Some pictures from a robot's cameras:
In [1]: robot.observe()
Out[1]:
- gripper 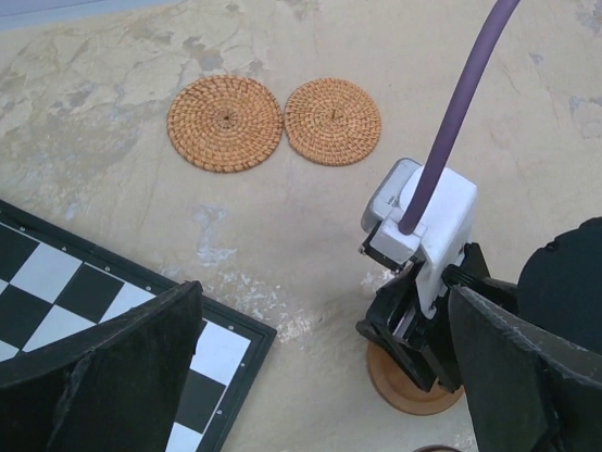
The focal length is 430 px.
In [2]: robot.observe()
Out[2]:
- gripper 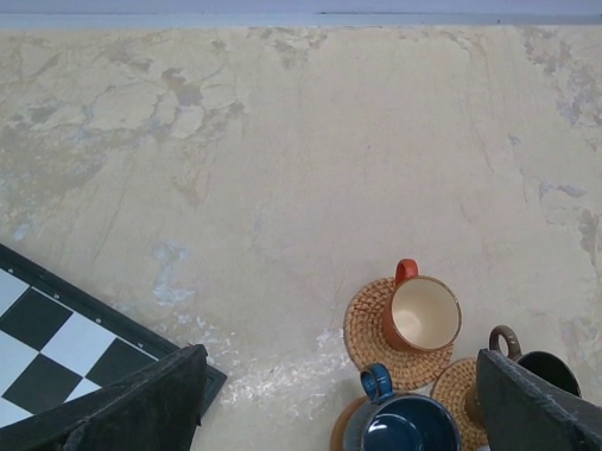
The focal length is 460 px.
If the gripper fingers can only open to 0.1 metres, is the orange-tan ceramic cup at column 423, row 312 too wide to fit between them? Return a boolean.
False
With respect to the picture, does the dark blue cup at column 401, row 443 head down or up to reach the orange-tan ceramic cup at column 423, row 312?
Up.
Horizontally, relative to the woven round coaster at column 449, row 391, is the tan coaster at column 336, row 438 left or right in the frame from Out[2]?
Left.
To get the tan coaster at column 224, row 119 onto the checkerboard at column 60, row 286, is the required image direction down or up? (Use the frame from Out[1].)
Down.
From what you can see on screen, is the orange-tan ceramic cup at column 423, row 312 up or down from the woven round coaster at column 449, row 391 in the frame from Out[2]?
Up.
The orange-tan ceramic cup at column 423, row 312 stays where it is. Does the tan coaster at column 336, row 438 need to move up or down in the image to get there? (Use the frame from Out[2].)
Up.
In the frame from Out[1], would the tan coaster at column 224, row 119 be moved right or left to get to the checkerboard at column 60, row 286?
Left.
